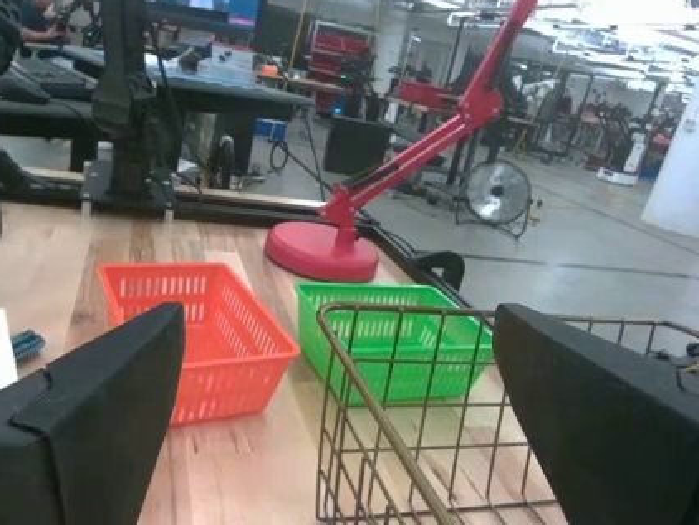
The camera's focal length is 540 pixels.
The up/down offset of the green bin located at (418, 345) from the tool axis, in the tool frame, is 8 inches down.
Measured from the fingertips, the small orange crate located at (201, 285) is 15 inches away.
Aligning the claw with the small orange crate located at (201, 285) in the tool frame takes 4 inches to the left and 6 inches down.
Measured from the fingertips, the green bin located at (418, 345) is 16 inches away.
